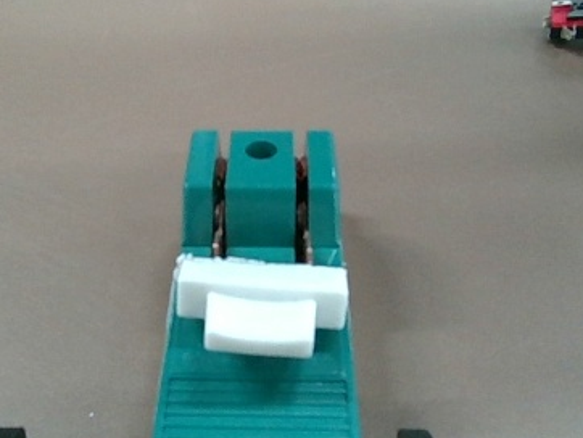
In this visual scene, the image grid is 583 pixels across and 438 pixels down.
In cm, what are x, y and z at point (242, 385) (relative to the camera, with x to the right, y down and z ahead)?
(-1.1, 3.7, 13.6)

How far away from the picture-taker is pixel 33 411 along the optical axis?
0.532 ft

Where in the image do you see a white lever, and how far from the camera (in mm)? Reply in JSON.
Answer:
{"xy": [260, 305], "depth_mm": 138}

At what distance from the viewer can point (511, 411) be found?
0.168 m

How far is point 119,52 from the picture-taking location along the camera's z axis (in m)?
0.323

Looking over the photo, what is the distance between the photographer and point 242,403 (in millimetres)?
132

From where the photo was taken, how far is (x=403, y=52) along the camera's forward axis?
32.6cm

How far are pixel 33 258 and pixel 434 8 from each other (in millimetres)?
272

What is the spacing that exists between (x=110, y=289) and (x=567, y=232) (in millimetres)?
157

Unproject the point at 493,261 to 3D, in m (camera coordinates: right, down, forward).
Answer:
(0.067, 0.014, 0.211)

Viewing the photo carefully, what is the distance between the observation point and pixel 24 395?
0.543ft

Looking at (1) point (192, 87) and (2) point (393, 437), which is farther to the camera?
(1) point (192, 87)

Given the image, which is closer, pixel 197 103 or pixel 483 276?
pixel 483 276

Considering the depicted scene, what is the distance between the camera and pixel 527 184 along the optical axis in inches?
9.58

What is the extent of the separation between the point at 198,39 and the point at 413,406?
9.36 inches

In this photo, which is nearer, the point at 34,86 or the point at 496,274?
the point at 496,274

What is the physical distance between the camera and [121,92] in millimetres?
291

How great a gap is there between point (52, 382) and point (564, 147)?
0.704ft
